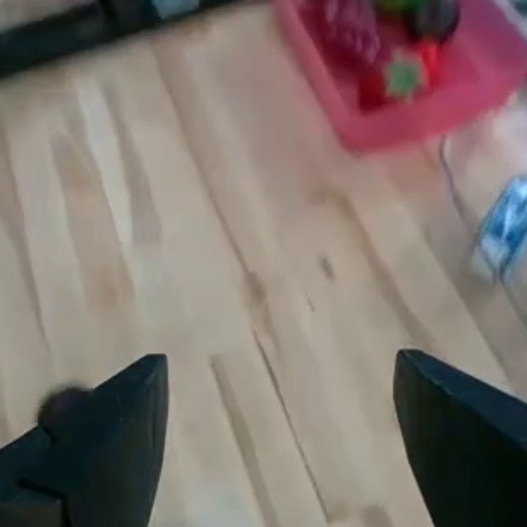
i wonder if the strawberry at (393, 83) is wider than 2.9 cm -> yes
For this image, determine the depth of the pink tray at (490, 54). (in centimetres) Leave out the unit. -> 56.1
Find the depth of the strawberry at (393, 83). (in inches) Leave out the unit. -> 20.3
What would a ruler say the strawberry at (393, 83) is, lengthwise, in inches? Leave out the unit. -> 2.4
